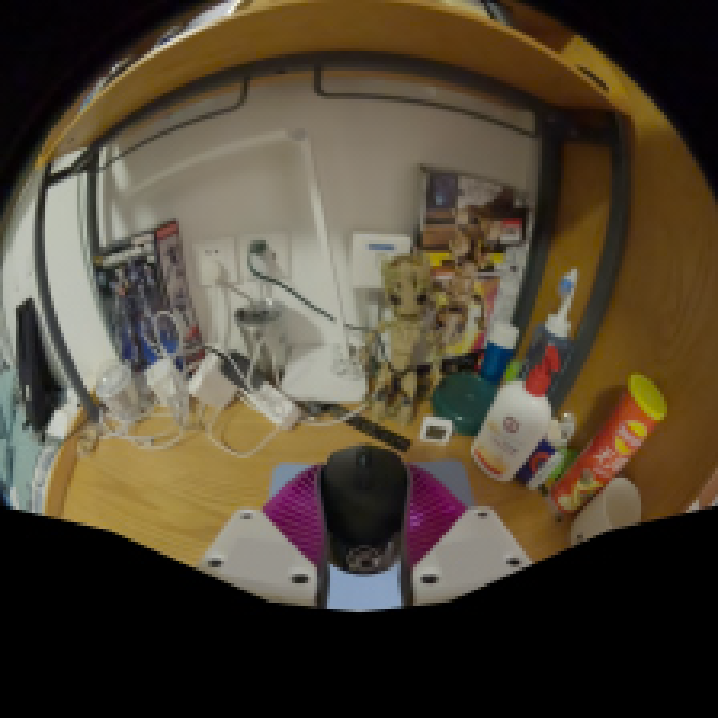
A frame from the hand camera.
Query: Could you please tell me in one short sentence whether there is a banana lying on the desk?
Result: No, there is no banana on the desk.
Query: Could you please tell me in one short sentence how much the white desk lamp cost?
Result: I'm sorry, but I can't tell the lamp's price from the photo.
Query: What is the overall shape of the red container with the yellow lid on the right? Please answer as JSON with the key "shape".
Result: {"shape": "cylinder"}
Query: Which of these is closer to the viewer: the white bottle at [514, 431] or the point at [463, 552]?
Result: point at [463, 552]
